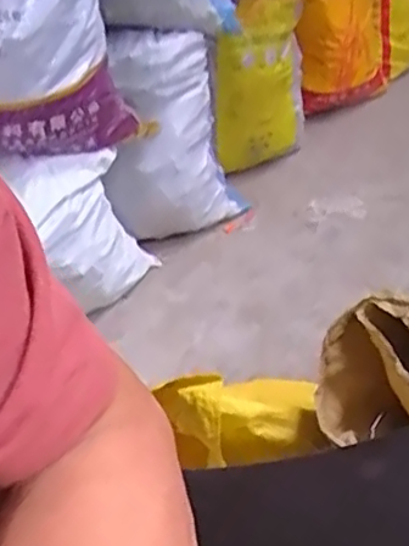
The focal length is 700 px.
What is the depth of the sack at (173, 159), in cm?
112.5
